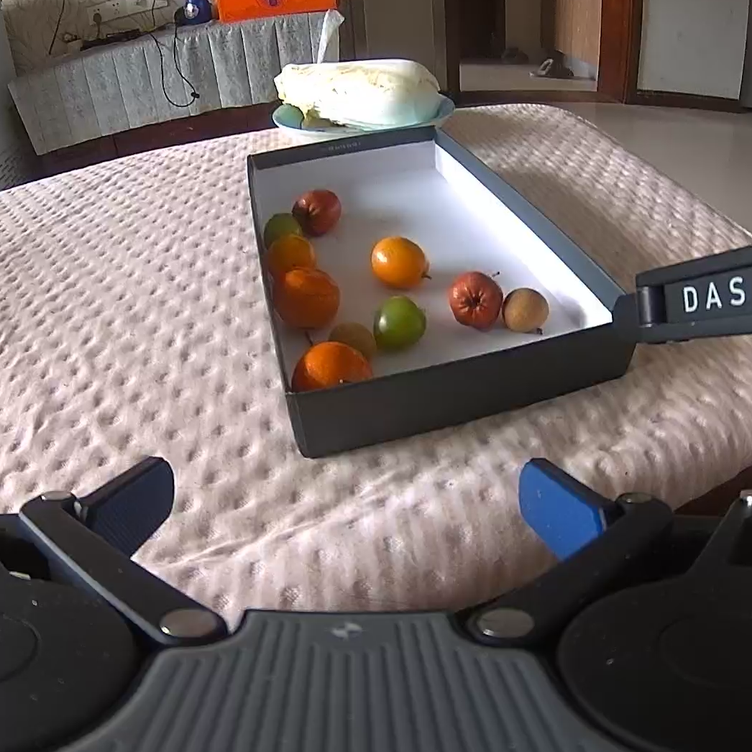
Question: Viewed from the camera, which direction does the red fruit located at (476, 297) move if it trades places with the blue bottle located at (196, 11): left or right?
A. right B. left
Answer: B

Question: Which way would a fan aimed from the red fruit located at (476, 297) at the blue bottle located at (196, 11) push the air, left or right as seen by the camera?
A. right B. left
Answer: B

